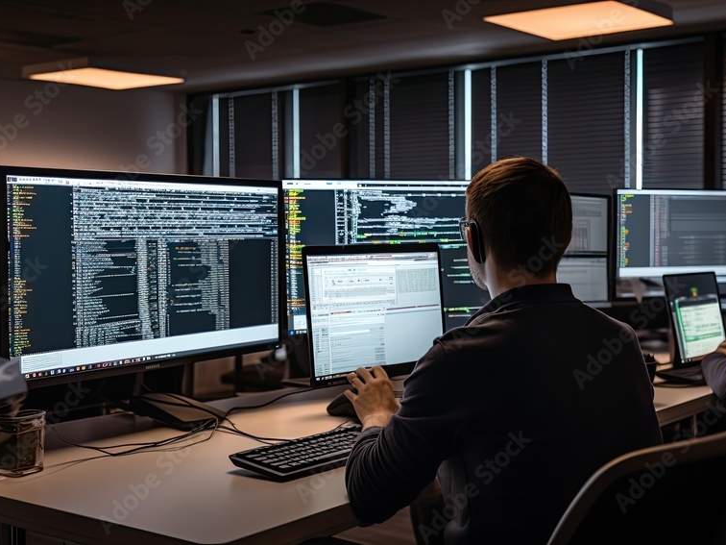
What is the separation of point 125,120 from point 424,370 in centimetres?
757

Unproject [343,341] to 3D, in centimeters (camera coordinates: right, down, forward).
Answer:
(-5, 17, 206)

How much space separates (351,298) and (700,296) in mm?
1417

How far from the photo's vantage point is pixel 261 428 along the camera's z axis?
76.4 inches

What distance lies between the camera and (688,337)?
9.12 feet

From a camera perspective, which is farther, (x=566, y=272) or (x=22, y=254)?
(x=566, y=272)

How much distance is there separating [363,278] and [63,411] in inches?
29.3

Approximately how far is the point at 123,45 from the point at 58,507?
16.4 ft

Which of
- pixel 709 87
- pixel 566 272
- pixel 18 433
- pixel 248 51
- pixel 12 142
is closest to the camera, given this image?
pixel 18 433

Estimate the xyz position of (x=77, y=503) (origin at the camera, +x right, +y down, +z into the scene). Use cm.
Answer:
(-45, 36, 137)

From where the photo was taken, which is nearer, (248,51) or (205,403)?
(205,403)

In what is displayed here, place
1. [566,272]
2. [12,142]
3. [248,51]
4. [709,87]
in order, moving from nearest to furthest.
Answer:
[566,272], [709,87], [248,51], [12,142]

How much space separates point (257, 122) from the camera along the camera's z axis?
25.2 feet

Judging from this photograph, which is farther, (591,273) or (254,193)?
(591,273)

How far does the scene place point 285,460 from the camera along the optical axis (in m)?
1.56

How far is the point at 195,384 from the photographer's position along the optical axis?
2294 millimetres

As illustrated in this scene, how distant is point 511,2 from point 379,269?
9.32ft

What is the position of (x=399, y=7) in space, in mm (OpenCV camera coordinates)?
(200, -1427, 4621)

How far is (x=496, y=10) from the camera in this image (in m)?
4.63

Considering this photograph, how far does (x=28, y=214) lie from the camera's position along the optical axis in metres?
1.64

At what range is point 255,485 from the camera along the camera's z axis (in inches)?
58.0

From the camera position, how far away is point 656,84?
17.8 ft

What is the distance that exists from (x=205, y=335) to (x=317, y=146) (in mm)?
5351
